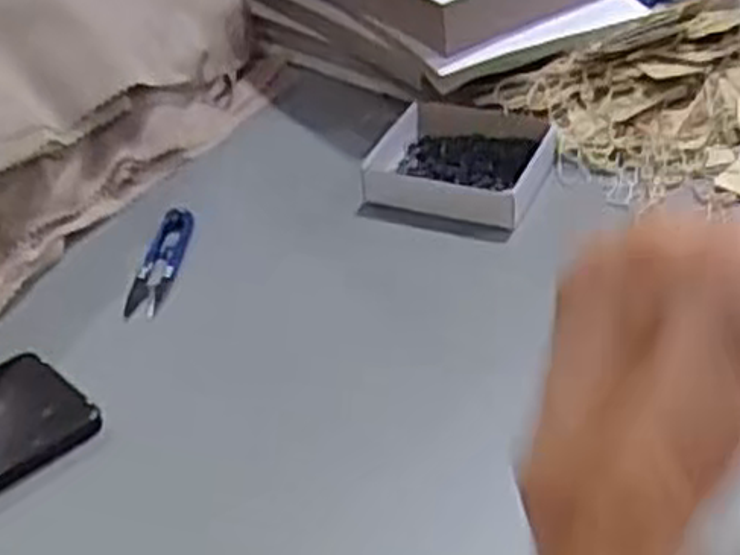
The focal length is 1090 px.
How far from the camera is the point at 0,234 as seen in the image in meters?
0.695

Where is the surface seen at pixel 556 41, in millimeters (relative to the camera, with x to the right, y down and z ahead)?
(138, -172, 795)

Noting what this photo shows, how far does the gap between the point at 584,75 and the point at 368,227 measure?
208 mm

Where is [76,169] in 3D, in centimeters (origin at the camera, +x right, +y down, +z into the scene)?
(-18.6, -6.9, 72.0)

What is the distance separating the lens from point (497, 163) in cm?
74.4

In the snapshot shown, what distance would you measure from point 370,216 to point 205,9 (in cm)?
25.7

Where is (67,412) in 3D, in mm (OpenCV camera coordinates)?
(-153, 70, 573)

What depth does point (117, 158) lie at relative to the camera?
0.747 m

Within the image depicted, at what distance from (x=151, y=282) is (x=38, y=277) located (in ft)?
0.222

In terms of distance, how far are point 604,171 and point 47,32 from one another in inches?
14.83

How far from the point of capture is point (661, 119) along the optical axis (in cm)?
75.4

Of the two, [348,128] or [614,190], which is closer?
[614,190]

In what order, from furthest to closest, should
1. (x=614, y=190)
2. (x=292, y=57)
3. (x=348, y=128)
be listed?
(x=292, y=57) > (x=348, y=128) > (x=614, y=190)

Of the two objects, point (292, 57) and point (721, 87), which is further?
point (292, 57)

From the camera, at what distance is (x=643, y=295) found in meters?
0.198

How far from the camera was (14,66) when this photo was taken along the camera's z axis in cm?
71.7

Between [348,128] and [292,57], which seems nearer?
[348,128]

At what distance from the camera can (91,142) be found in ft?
2.409

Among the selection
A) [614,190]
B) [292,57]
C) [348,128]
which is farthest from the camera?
[292,57]

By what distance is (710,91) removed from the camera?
0.760 meters

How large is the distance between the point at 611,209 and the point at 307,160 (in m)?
0.213

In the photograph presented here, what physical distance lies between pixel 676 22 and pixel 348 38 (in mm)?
248

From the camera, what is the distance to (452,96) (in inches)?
30.41
